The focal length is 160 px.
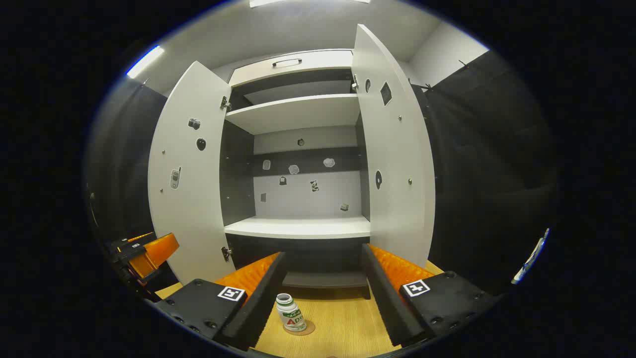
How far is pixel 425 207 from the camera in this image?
15.2 centimetres

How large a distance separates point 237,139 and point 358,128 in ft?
1.64

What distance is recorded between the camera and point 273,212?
0.75m

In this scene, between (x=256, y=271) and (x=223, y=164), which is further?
(x=223, y=164)

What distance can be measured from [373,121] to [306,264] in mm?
620

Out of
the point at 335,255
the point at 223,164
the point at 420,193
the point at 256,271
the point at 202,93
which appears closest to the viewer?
the point at 256,271

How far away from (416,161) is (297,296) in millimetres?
682

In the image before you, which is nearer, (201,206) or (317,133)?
(201,206)

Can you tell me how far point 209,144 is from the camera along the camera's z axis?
1.306 ft

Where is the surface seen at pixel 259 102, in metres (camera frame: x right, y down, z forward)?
(-0.287, -0.441, 0.634)

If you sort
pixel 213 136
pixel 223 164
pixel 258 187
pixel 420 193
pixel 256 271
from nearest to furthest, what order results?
1. pixel 256 271
2. pixel 420 193
3. pixel 213 136
4. pixel 223 164
5. pixel 258 187

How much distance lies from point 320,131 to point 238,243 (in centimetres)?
66.6

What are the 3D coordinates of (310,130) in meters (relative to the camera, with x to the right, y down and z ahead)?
(-0.040, -0.288, 0.723)

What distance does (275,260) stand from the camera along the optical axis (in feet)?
0.41

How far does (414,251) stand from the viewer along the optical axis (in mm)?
163

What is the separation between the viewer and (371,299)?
0.43m

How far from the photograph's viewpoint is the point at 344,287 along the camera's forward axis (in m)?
0.42

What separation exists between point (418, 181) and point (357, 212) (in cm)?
57.4

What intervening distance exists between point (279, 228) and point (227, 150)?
0.38 metres

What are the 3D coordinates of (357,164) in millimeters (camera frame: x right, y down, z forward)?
(179, -95, 711)

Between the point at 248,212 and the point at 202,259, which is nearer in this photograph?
the point at 202,259

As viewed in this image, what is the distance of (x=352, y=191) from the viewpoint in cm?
71.5

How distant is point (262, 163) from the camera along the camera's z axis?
2.449 ft
